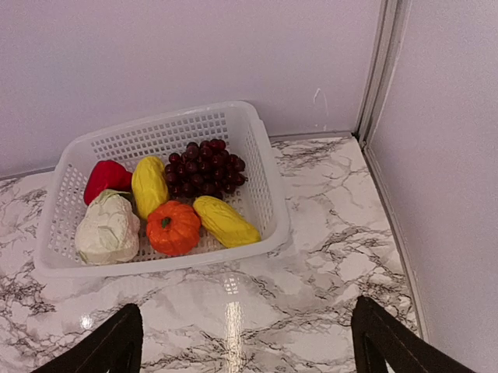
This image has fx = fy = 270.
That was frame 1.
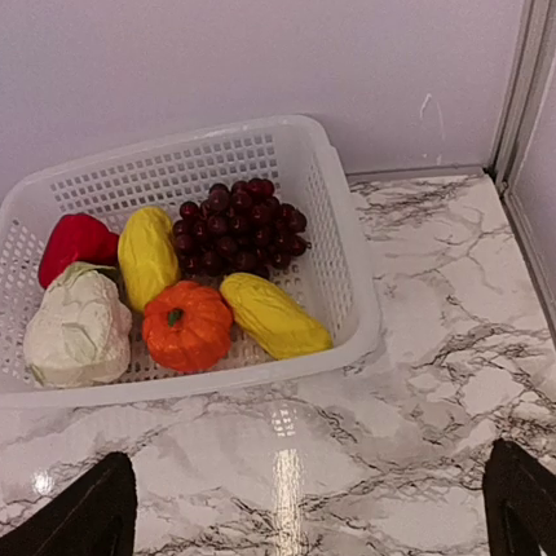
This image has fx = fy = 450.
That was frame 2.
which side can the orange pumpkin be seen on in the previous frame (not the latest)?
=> left
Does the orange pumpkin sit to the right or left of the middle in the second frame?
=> left
